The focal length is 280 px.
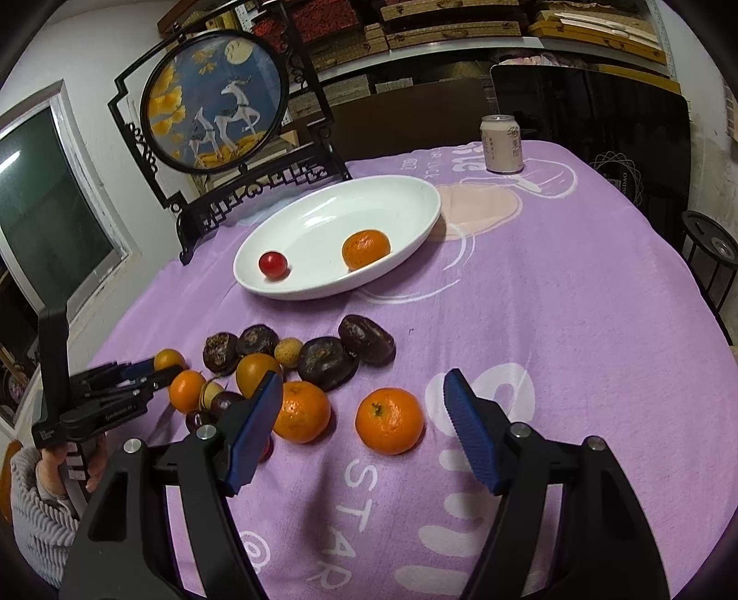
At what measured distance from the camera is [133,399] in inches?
6.17

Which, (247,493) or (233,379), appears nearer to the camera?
(247,493)

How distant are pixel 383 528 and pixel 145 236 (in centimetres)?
154.4

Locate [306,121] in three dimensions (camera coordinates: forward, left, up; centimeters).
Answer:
(105.4, 26.1, 79.3)

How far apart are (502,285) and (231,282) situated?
0.330 meters

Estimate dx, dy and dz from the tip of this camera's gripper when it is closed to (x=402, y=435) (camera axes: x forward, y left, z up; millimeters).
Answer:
(4, -18, -32)

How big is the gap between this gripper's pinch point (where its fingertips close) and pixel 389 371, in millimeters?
64

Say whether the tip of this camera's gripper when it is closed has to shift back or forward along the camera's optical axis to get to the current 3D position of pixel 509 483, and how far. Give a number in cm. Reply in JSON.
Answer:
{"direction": "back", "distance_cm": 7.4}

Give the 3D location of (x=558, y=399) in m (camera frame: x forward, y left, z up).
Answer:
(0.131, -0.113, -0.057)

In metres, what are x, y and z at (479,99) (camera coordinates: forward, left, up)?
(0.804, -0.430, 0.761)

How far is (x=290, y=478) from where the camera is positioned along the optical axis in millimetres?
149

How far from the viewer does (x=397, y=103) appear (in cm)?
91.9

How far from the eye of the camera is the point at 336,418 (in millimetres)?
175

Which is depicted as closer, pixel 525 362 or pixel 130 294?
pixel 525 362

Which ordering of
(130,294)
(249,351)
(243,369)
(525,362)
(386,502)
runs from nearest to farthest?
(386,502)
(525,362)
(243,369)
(249,351)
(130,294)

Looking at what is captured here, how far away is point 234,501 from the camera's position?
141 millimetres

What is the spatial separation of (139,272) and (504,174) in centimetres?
150.7

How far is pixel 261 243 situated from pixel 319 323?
0.618ft

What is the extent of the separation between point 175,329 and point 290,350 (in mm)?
230

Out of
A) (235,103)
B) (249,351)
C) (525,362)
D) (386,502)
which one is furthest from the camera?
(235,103)

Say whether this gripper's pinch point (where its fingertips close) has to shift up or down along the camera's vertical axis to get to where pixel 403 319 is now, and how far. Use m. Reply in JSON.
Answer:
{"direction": "up", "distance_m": 0.022}

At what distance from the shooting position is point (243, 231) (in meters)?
0.512

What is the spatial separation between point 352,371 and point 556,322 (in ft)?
0.495

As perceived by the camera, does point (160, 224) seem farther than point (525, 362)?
Yes

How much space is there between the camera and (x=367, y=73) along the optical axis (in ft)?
2.947

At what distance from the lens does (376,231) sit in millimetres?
255

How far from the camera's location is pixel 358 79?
3.005ft
